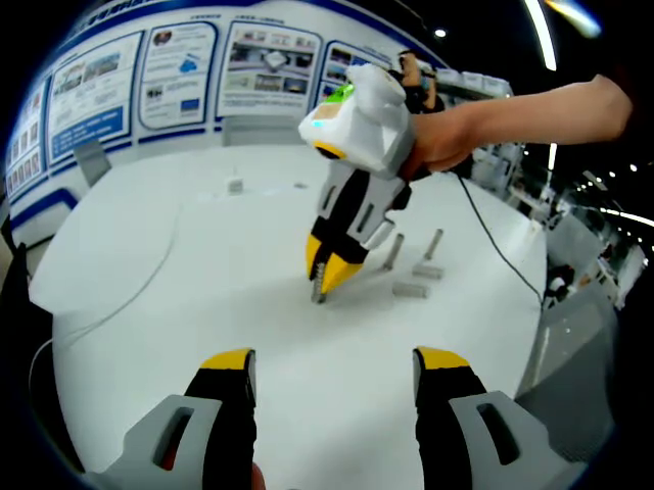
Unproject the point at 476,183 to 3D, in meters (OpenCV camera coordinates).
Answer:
(1.622, -0.744, 1.936)

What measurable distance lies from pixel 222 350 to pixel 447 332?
25.9cm

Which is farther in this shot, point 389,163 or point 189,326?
point 189,326

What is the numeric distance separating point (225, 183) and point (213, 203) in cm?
12.1

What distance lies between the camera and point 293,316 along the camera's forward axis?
0.730 ft

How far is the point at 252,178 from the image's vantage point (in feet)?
1.75

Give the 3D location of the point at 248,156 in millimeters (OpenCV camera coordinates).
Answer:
(-306, -350, 718)

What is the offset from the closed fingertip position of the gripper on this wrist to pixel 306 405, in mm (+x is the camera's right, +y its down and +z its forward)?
(-24, 72, 32)

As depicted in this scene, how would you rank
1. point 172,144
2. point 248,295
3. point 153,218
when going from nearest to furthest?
1. point 248,295
2. point 153,218
3. point 172,144

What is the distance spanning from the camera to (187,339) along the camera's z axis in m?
0.17

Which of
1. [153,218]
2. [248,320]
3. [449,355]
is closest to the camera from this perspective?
[449,355]

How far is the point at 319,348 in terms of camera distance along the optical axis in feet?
0.65

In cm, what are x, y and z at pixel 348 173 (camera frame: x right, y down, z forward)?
(1.7, -7.2, 19.5)

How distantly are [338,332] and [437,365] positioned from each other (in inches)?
5.74

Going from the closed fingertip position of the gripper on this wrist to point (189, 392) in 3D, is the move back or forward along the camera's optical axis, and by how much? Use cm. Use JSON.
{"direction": "back", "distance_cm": 6.5}

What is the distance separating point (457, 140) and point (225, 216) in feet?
1.20

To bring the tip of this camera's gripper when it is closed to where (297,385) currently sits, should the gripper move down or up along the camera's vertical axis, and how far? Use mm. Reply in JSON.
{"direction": "down", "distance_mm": 60}

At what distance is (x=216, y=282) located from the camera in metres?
0.24

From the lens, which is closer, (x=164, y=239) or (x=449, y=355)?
(x=449, y=355)

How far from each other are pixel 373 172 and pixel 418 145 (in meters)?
0.05

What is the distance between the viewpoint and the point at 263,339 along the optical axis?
193 millimetres

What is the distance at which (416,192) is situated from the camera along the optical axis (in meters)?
0.71

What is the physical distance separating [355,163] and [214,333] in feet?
0.67

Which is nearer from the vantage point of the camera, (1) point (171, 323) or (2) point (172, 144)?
(1) point (171, 323)

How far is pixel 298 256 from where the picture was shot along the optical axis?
0.30 m

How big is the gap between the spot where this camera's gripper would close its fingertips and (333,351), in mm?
91

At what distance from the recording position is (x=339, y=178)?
7.94 inches
